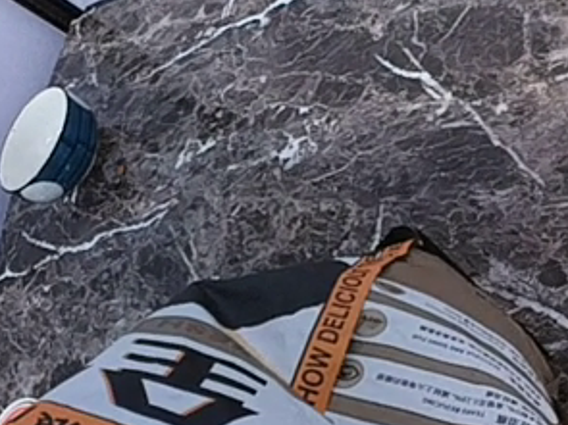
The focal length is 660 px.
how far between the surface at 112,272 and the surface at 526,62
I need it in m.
0.375 m
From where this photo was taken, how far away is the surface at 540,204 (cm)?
36.4 cm
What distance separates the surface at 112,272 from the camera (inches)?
22.1 in
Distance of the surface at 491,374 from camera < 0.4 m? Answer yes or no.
yes
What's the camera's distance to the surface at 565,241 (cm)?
34.7 cm
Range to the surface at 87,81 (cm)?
71.4 cm
